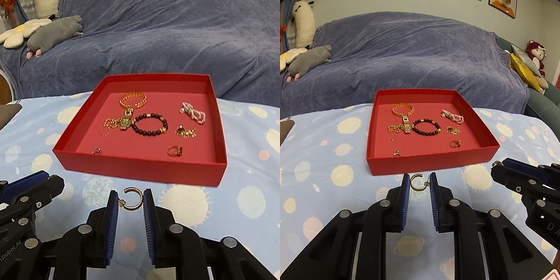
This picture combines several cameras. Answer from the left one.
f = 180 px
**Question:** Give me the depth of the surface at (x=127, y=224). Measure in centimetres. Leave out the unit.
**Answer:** 20.2

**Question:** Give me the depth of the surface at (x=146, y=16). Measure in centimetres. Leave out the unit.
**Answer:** 93.0

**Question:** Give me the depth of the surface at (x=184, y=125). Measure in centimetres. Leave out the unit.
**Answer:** 31.3

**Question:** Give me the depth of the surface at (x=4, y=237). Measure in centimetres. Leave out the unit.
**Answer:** 6.2

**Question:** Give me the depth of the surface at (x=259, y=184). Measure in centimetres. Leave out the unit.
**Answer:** 21.1

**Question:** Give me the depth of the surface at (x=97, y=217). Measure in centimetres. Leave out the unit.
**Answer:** 8.9

